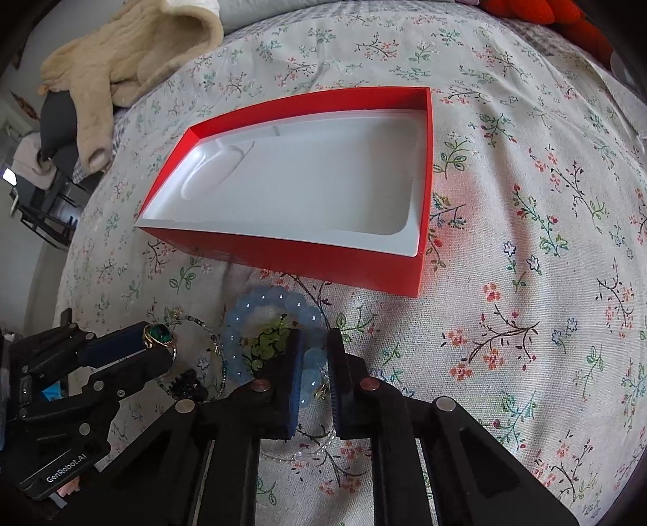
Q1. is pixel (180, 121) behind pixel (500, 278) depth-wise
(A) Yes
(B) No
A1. A

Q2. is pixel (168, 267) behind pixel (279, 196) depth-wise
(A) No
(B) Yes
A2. B

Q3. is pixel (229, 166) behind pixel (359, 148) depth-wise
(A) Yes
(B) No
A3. A

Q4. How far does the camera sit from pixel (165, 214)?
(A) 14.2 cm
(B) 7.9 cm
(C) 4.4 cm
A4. A

